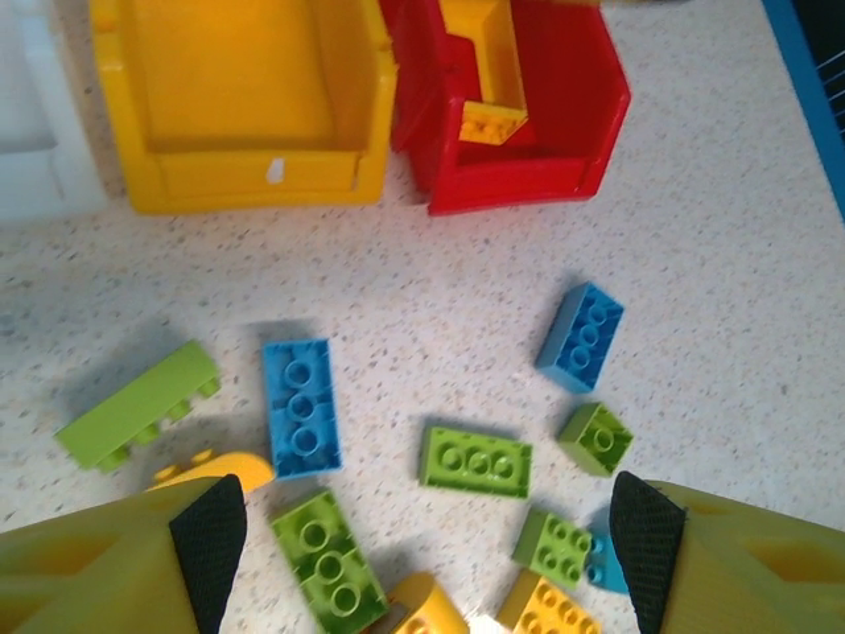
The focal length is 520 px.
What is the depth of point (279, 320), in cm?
27.1
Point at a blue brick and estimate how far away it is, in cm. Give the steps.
Position in the image: (297, 366)
Opposite edges: (293, 341), (308, 475)
Span in the image = sqrt((308 - 293)**2 + (475 - 341)**2) = 135 px
Real span ~ 6.4 cm
Distance = focal length * real span / span in the image = 520 * 6.4 / 135 = 24.7 cm
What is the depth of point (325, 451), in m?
0.247
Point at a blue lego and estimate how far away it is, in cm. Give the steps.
Position in the image: (576, 346)
Opposite edges: (560, 385), (601, 291)
Span in the image = sqrt((601 - 560)**2 + (385 - 291)**2) = 103 px
Real span ~ 6.7 cm
Distance = focal length * real span / span in the image = 520 * 6.7 / 103 = 33.8 cm
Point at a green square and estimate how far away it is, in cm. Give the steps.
Position in the image: (594, 439)
Opposite edges: (571, 418), (620, 461)
Span in the image = sqrt((620 - 571)**2 + (461 - 418)**2) = 65 px
Real span ~ 3.7 cm
Distance = focal length * real span / span in the image = 520 * 3.7 / 65 = 29.6 cm
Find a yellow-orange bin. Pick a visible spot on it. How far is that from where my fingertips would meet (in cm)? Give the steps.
Where the fingertips would meet: at (429, 505), depth ~ 9.3 cm
Yellow-orange bin: at (247, 102), depth ~ 28.7 cm
Forward = object depth - fingertip depth = 28.7 - 9.3 = 19.4 cm
Right of the fingertips ~ -10.0 cm
Down from the fingertips ~ -15.5 cm
Total distance = sqrt(forward**2 + right**2 + down**2) = sqrt(19.4**2 + (-10.0)**2 + (-15.5)**2) = 26.8 cm
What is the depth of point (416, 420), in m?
0.287
